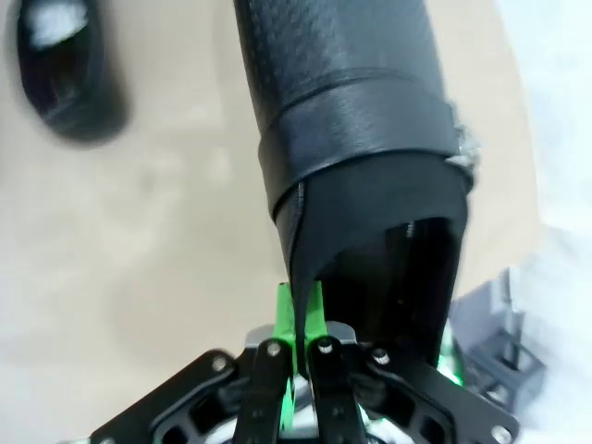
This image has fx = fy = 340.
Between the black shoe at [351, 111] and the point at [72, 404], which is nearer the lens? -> the black shoe at [351, 111]
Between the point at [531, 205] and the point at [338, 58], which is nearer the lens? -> the point at [338, 58]
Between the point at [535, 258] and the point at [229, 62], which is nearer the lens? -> the point at [229, 62]
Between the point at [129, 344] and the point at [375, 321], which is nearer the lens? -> the point at [375, 321]
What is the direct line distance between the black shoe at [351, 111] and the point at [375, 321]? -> roughly 10.1 centimeters
